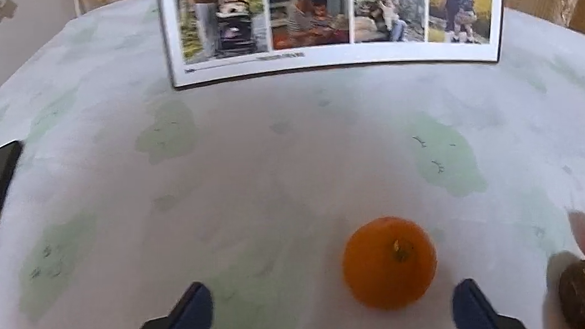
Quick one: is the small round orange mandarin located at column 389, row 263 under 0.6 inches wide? no
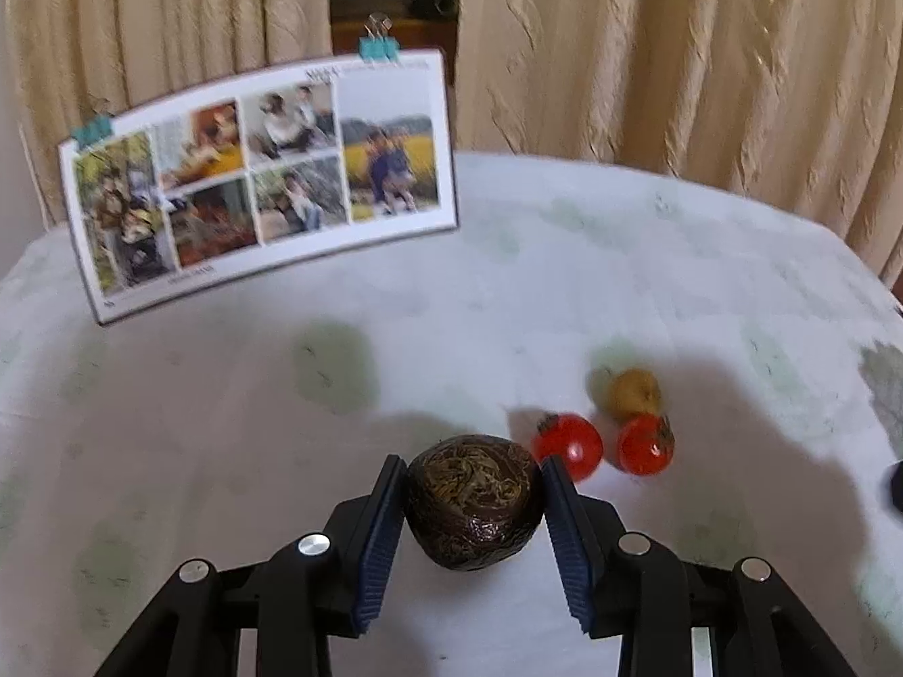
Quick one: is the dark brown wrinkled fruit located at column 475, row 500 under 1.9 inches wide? yes
